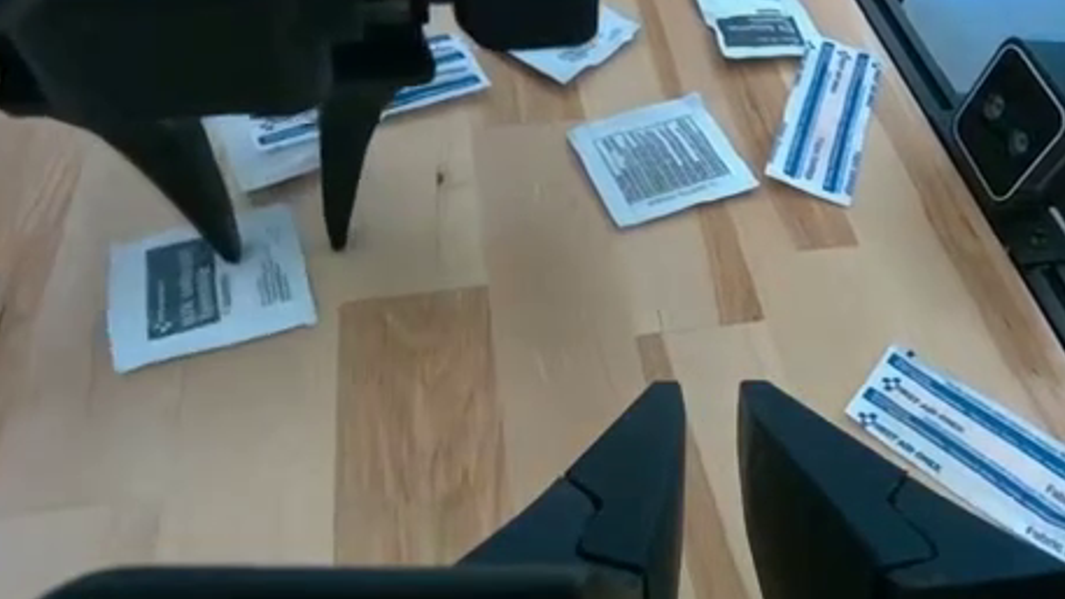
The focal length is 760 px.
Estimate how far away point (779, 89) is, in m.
0.316
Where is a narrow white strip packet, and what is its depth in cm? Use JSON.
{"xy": [830, 106], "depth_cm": 30.9}
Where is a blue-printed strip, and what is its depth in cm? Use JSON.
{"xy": [970, 457], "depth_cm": 22.5}
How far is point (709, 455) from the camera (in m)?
0.219
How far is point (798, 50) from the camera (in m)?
0.328
